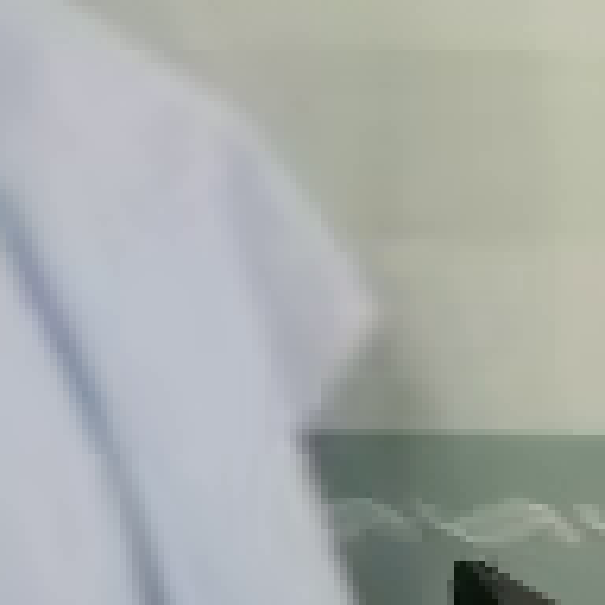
Guess how far the surface at column 526, row 274 is from the lens.
roughly 33.0 centimeters
camera to the surface at column 545, row 362 distance pls
roughly 33.1 centimeters
What depth does the camera see the surface at column 211, row 15 at?
roughly 32.1 centimeters
